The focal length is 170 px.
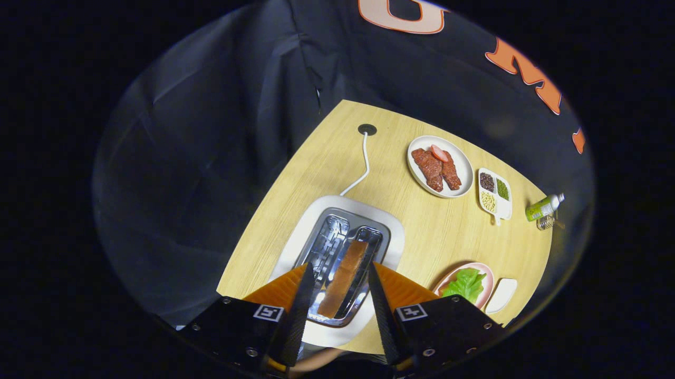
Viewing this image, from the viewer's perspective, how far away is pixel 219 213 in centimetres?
61.0

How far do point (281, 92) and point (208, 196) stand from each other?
0.591 meters

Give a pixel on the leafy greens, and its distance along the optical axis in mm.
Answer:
(464,284), 258 mm

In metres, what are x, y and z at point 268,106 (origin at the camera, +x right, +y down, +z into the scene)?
(-0.324, -0.454, 0.613)

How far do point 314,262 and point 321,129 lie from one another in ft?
1.460

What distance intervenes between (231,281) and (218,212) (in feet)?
1.416

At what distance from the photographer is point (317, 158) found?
1.430 feet

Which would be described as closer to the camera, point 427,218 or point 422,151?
point 427,218

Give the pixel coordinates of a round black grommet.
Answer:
[367, 129]

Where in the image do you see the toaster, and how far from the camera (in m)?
[340,253], 0.183 m

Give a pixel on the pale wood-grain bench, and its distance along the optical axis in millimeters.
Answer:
(421,231), 350 millimeters

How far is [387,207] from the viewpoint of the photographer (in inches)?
14.84

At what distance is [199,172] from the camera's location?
46.3 cm

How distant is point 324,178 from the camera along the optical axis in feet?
1.340

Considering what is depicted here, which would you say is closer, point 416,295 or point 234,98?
point 416,295

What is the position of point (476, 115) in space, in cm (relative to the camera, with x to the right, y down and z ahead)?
(49.5, -34.5, 41.8)

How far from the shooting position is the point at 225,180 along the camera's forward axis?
0.609 metres

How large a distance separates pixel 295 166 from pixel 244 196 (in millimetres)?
497

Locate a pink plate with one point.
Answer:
(488, 287)

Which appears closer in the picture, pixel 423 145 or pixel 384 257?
pixel 384 257

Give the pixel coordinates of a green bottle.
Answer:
[543, 207]

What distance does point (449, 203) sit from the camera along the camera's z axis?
377mm

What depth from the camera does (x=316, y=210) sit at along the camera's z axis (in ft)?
0.673
